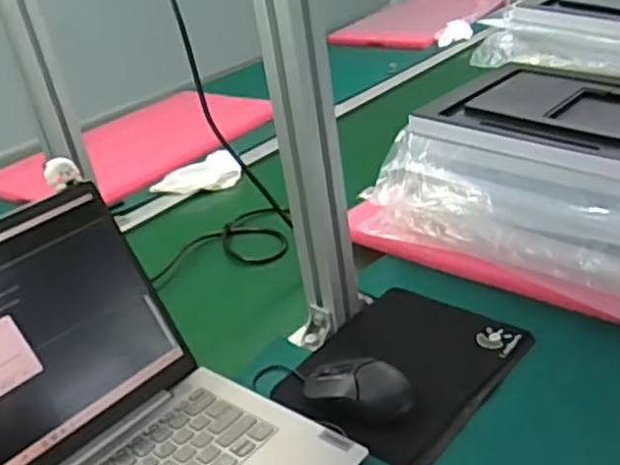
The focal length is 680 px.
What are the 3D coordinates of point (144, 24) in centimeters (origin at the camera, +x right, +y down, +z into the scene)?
(-38.5, -48.9, 169.7)

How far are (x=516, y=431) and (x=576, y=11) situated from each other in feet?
2.242

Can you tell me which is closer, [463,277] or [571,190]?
[571,190]

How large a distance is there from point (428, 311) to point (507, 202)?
0.147m

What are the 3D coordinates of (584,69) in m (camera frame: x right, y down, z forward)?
(0.373, -0.221, 0.906)

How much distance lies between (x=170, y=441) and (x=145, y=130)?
2.192 ft

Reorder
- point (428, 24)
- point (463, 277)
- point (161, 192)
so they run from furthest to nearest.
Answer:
point (428, 24) > point (161, 192) > point (463, 277)

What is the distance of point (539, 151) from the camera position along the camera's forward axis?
74.9 centimetres

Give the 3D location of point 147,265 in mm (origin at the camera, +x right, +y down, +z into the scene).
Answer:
(-207, 44, 902)

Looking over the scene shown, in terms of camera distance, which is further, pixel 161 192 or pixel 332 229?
pixel 161 192

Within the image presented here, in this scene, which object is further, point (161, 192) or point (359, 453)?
point (161, 192)

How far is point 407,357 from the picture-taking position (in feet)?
2.157

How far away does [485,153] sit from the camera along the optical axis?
0.778m

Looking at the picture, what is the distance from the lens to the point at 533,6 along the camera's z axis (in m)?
1.038

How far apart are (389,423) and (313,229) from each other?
0.201 meters

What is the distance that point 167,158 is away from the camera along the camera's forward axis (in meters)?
1.156

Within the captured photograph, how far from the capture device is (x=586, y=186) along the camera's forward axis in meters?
0.692

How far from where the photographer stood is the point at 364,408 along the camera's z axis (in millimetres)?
600

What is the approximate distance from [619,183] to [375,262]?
29.8 cm

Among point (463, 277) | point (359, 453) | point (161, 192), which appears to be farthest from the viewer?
point (161, 192)

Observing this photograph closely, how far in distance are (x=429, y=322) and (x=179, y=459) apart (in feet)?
0.952

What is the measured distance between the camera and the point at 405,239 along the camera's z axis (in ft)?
2.744

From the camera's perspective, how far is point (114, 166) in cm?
114.8
